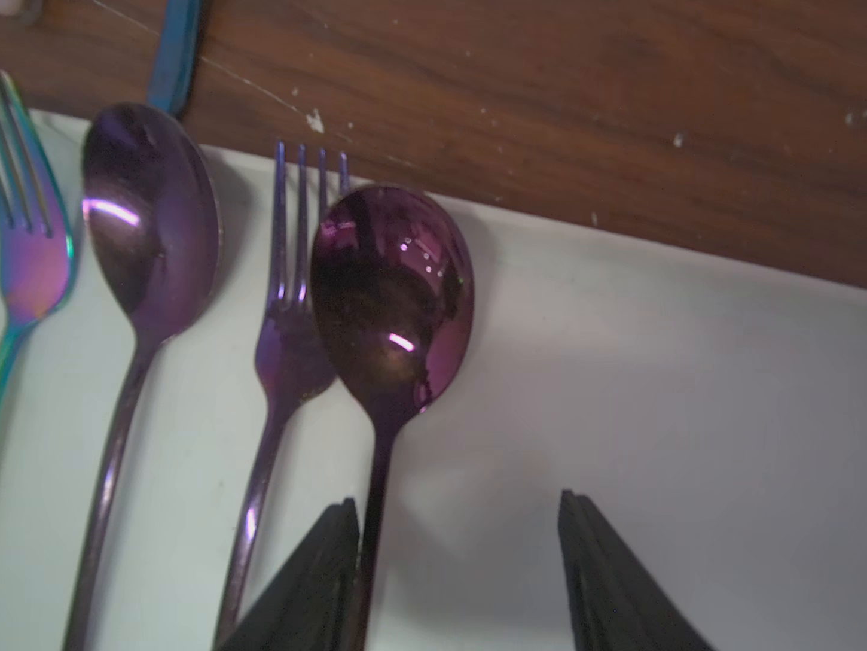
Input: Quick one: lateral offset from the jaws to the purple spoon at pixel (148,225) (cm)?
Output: left: 7.4 cm
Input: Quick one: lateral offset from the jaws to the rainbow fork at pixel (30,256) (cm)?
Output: left: 11.9 cm
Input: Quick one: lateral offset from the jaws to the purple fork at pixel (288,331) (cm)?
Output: left: 4.1 cm
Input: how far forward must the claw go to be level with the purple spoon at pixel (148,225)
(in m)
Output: ~0.034 m
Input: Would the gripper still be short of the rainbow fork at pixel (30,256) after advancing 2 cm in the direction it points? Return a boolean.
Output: true
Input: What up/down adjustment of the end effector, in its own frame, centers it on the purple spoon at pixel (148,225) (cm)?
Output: up: 5.7 cm
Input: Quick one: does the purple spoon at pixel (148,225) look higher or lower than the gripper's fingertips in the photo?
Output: higher
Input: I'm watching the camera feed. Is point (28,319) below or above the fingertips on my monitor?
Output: above
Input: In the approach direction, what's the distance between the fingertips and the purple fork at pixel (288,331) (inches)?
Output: ~1.1 in
